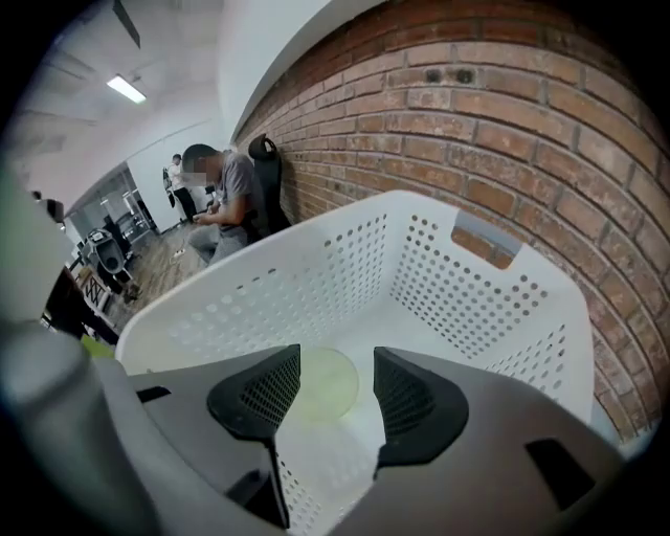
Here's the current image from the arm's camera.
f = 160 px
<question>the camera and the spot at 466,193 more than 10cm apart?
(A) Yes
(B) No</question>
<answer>A</answer>
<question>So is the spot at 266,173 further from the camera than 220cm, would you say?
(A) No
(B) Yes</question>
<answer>A</answer>
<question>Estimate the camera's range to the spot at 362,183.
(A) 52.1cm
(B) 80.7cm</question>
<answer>A</answer>
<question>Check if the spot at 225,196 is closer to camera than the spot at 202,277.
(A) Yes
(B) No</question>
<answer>B</answer>
